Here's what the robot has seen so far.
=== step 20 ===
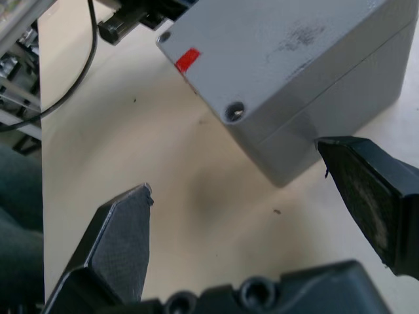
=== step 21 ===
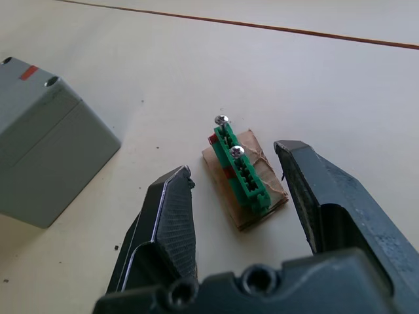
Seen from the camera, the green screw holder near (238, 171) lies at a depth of 0.104 metres.
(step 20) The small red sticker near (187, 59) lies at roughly 0.110 metres from the camera.
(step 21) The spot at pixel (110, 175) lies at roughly 0.148 metres from the camera.
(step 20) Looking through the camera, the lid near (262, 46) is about 0.093 metres away.
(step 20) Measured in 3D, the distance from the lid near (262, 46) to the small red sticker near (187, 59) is 0.033 metres.
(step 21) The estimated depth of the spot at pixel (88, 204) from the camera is 0.142 metres.
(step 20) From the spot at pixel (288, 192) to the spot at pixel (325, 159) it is 0.045 metres.
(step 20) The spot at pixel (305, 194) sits 0.129 metres from the camera.
